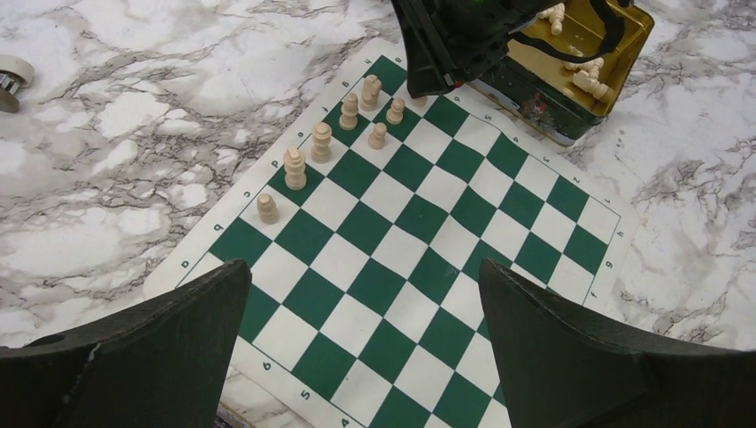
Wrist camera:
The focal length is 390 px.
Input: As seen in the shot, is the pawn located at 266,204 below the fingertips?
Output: No.
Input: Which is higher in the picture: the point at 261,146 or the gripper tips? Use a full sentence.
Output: In the picture, the point at 261,146 appears higher than the gripper tips.
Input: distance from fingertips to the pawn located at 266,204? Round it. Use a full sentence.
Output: The pawn located at 266,204 sits 17 centimeters from the gripper's fingertips.
